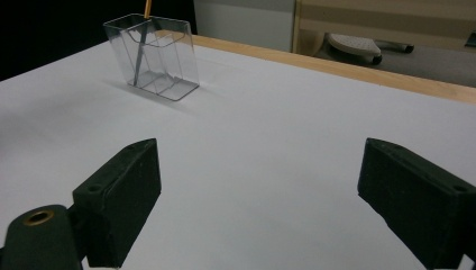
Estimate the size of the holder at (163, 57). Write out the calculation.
Real span ≈ 12.3 cm
Edges: (145, 17), (158, 95)
Span in pixels = √((158 - 145)² + (95 - 17)²) = 79 px
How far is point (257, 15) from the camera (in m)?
1.471
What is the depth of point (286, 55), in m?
0.518
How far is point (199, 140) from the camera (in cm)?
30.3
